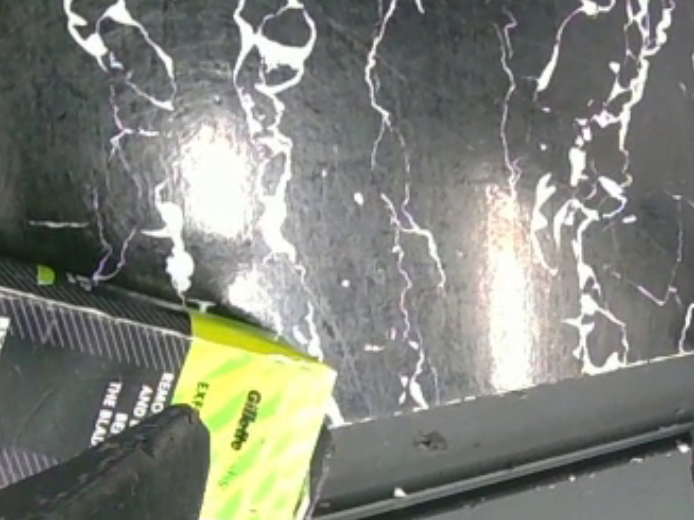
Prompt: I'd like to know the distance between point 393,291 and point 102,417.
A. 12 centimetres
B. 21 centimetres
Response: A

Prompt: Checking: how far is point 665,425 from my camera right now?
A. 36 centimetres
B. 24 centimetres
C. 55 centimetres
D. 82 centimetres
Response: A

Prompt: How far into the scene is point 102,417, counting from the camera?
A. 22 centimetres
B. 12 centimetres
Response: A

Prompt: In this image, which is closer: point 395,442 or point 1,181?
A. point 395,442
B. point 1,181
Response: B

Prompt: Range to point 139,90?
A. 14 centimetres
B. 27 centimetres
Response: B

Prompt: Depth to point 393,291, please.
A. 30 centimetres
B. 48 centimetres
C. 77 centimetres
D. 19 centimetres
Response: A

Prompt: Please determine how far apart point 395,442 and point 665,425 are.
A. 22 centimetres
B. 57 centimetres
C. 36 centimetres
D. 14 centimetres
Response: D

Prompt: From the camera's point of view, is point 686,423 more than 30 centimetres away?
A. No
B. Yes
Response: B

